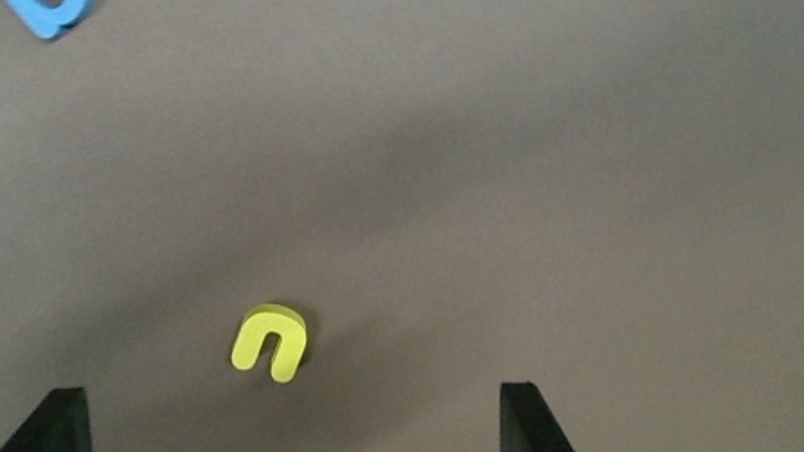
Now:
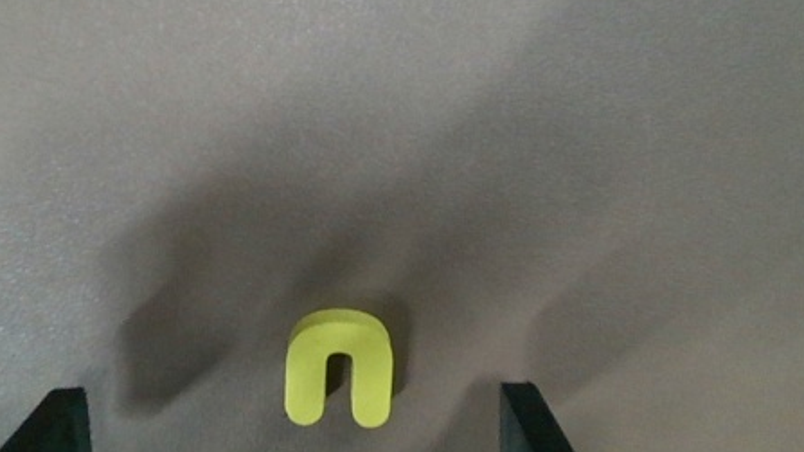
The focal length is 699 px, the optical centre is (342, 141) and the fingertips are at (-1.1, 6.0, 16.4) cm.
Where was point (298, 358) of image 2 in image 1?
[248, 329]
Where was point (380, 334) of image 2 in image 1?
[302, 326]
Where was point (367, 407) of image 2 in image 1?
[282, 369]
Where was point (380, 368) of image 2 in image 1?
[296, 345]
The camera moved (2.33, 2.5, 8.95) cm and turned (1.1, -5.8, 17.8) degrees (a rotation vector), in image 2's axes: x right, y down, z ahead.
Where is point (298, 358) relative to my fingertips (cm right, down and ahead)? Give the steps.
Same point in image 1: (248, 329)
Lens distortion: small
With the camera's turn undone = (248, 329) rotated by (-1.1, 5.8, -17.8) degrees = (382, 351)
Disparity in x = 382 - 298 = 84 px
Pixels from centre = 382 - 342 = 40 px
Depth = (focal length * move right - pixels from centre * move ahead) / disparity = (699 * 2.33 - 40 * 8.95) / 84 = (1628.67 - 358) / 84 = 1270.67 / 84 = 15.1 cm
Right of the camera = (x - centre x) * depth / focal length = (298 - 342) * 15.1 / 699 = -1.0 cm
Down from the camera = (y - centre y) * depth / focal length = (358 - 141) * 15.1 / 699 = 4.7 cm
From the fingertips = (right, down, depth) - fingertips = (-1.0, 4.7, 15.1) - (-1.1, 6.0, 16.4) = (0.1, -1.3, -1.3) cm
Between the fingers? maybe
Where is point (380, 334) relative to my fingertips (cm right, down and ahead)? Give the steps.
Same point in image 1: (302, 326)
Lens distortion: small
With the camera's turn undone = (302, 326) rotated by (-1.1, 5.8, -17.8) degrees = (433, 333)
Disparity in x = 433 - 380 = 53 px
Pixels from centre = 433 - 342 = 91 px
Depth = (focal length * move right - pixels from centre * move ahead) / disparity = (699 * 2.33 - 91 * 8.95) / 53 = (1628.67 - 814.45) / 53 = 814.22 / 53 = 15.4 cm
Right of the camera = (x - centre x) * depth / focal length = (380 - 342) * 15.4 / 699 = 0.8 cm
Down from the camera = (y - centre y) * depth / focal length = (334 - 141) * 15.4 / 699 = 4.3 cm
From the fingertips = (right, down, depth) - fingertips = (0.8, 4.3, 15.4) - (-1.1, 6.0, 16.4) = (1.9, -1.7, -1.0) cm
Between the fingers? maybe
